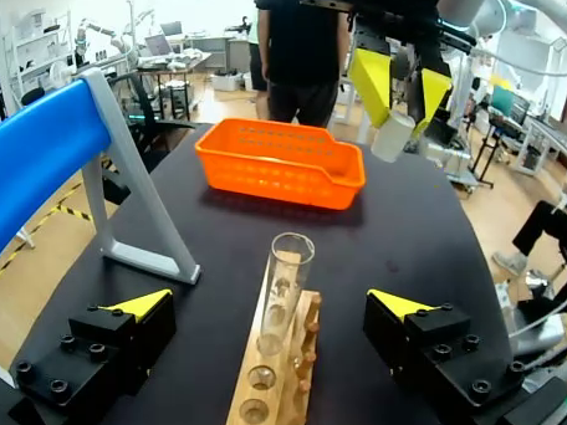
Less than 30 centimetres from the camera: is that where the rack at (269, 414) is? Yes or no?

Yes.

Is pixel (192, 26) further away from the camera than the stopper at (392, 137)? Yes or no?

Yes.

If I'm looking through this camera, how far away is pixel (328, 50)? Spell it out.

Eighty-seven centimetres.

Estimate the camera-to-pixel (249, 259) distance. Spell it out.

Thirty-seven centimetres.

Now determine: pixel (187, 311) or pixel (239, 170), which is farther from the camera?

Pixel (239, 170).

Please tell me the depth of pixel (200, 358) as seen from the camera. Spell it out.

Twenty-five centimetres.

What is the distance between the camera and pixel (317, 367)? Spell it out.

Twenty-six centimetres.

